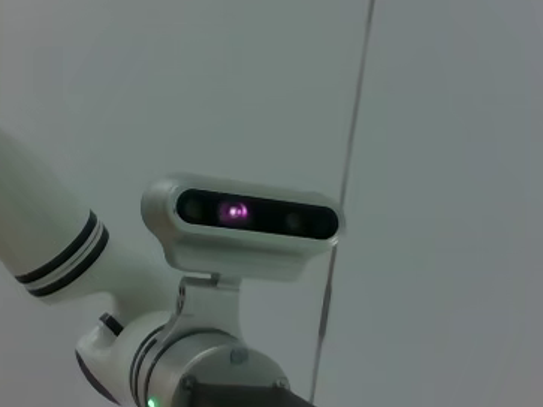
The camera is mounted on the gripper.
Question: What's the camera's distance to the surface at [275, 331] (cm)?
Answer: 72.7 cm

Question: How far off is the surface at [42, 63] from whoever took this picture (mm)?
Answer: 705 mm

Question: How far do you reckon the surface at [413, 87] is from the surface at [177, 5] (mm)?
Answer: 198 mm

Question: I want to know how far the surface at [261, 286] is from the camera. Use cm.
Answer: 72.5 cm

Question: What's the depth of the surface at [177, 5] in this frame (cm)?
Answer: 71.0 cm

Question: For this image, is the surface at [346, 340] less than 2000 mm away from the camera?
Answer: Yes

